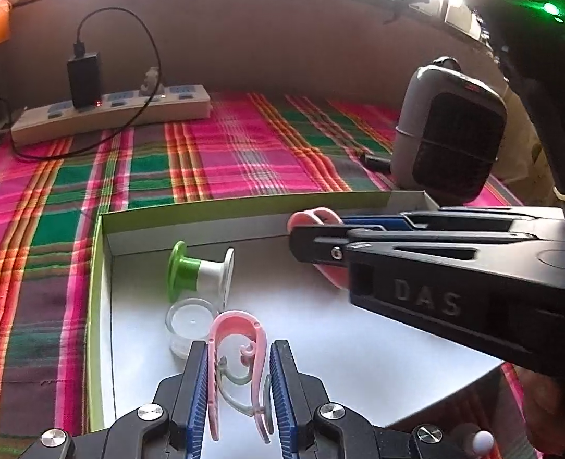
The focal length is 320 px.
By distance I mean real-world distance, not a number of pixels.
I'd like to know the distance between point (54, 41) and point (159, 411).
Answer:
0.555 m
Kindly provide the distance between point (175, 95) and point (309, 303).
Answer:
0.314 m
Estimate the extra distance from the camera to point (175, 95) compared with point (309, 303).
Answer:
0.179 m
In this picture, how far from the camera is point (293, 226)?
Answer:
0.168 m
Guess how far point (54, 41) is from the lens.
Answer:
0.351 m
Camera distance of point (159, 411)?
Answer:
0.070 m
How far is point (267, 200) from where the picture was taken?
Answer:
0.201 m
